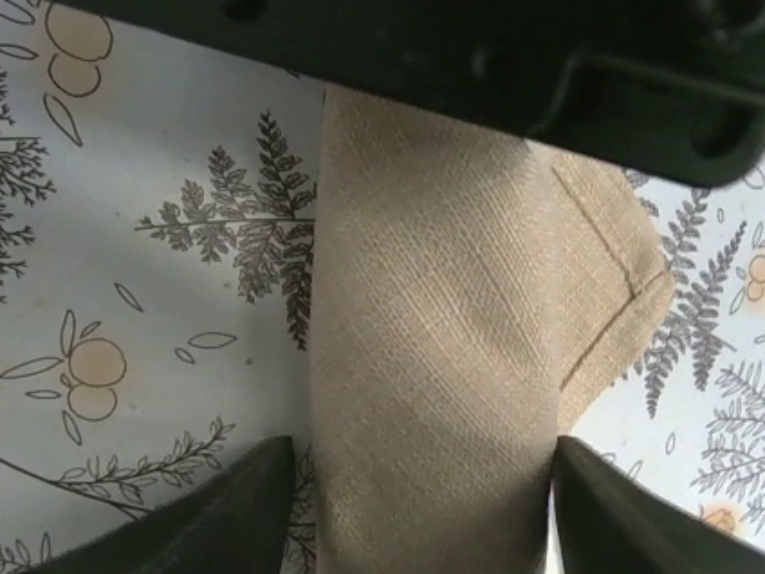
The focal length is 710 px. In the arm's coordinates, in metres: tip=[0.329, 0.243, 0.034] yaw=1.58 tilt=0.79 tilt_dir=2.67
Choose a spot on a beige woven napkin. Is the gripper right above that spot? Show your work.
Beige woven napkin: at (489, 284)
Going straight down, the gripper lands at: (421, 454)
Offset right in the image ≈ 0.007 m
Offset up in the image ≈ 0.036 m
Image right, in the arm's axes = (cos(yaw), sin(yaw)) = (cos(1.58), sin(1.58)) = (-0.009, 1.000)
Image up, in the arm's axes = (-sin(yaw), cos(yaw)) = (-1.000, -0.009)
Move = offset right × image right + offset up × image up = 0.007 × (-0.009, 1.000) + 0.036 × (-1.000, -0.009) = (-0.036, 0.007) m
Goal = tip + move = (0.329, 0.243) + (-0.036, 0.007) = (0.293, 0.250) m
Distance to move = √((-0.036)² + 0.007²) = 0.037 m
Lined up (within 0.02 m)? 0.037 ≥ 0.02, so no
